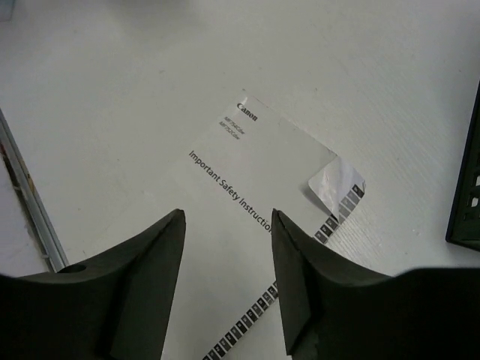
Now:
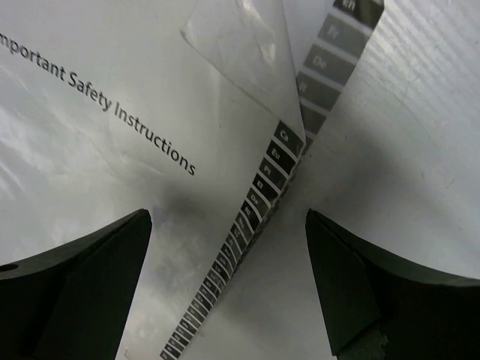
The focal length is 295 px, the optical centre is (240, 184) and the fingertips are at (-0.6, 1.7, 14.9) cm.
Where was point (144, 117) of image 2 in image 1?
[255, 207]
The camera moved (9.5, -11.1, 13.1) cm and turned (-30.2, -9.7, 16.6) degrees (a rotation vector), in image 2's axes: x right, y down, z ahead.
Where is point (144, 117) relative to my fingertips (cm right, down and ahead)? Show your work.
In image 1: (255, 207)
Lens distortion: small
Without the rotation = (255, 207) rotated by (30.2, 9.7, -16.6) degrees = (293, 28)
Parallax in x = 293 - 144 = 149 px
Pixels from centre = 293 - 240 = 53 px
Depth = (focal length · move right - pixels from centre · move ahead) / parallax = (295 · 9.5 - 53 · 13.1) / 149 = (2802.5 - 694.3) / 149 = 2108.2 / 149 = 14.1 cm
Right of the camera = (x - centre x) · depth / focal length = (144 - 240) · 14.1 / 295 = -4.6 cm
Down from the camera = (y - centre y) · depth / focal length = (117 - 184) · 14.1 / 295 = -3.2 cm
Offset = (right, down, depth) - fingertips = (-4.6, -3.2, 14.1) - (-0.6, 1.7, 14.9) = (-4.0, -4.9, -0.8) cm
Between the fingers? no
